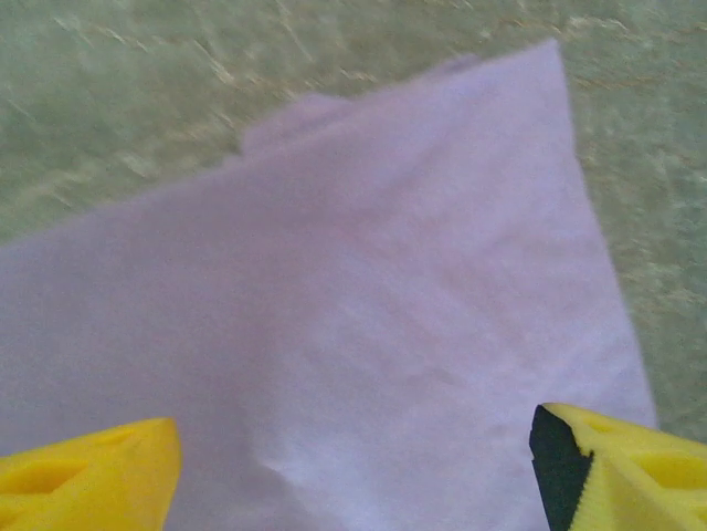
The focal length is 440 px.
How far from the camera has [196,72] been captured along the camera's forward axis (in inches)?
6.54

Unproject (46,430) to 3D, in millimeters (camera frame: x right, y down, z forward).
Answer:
(-106, 58, 151)

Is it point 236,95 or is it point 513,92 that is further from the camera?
point 513,92

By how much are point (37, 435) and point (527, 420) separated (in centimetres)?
19.6

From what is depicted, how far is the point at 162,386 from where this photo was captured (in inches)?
6.36

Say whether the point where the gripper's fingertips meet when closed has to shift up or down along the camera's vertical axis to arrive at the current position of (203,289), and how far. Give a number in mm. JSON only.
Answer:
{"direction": "up", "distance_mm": 26}

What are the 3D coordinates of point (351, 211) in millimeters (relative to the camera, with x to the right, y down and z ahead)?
(2, -23, 183)

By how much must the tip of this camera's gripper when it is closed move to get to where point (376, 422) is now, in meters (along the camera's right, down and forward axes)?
(0.011, 0.031, 0.091)

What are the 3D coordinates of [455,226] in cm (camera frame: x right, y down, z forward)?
(4.8, -1.8, 19.2)

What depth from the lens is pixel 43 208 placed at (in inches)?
5.97

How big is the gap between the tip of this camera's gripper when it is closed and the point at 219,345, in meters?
0.09

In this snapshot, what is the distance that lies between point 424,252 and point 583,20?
0.15 m

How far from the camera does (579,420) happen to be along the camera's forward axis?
0.08 metres

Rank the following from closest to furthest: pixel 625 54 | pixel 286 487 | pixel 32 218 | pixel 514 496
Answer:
pixel 32 218, pixel 286 487, pixel 514 496, pixel 625 54

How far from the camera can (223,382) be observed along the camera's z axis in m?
0.17

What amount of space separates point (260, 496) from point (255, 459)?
0.01 metres

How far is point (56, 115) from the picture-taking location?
15.3cm

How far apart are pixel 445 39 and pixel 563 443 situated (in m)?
0.18

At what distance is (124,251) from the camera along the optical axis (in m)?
0.16

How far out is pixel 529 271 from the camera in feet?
0.66

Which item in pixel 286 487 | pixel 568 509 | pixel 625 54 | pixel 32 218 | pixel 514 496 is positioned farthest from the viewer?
pixel 625 54

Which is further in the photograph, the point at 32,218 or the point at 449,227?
the point at 449,227

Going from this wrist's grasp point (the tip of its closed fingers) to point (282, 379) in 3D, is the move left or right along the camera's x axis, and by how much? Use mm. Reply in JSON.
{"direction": "left", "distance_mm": 28}

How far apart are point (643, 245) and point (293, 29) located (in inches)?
8.02

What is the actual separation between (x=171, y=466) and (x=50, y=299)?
0.10 m

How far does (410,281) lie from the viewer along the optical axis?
18.9 cm
